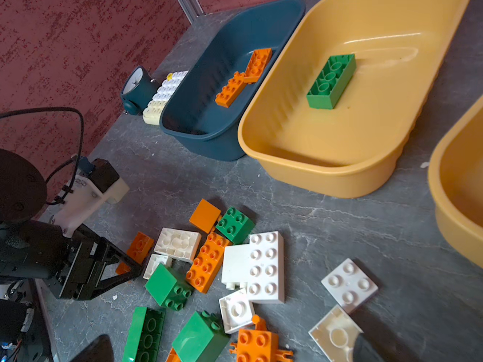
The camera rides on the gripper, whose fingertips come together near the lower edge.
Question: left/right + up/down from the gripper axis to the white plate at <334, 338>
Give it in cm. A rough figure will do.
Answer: right: 8; down: 7

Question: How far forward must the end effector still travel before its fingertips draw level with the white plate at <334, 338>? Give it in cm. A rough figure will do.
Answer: 6

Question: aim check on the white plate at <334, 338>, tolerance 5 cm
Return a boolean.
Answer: false

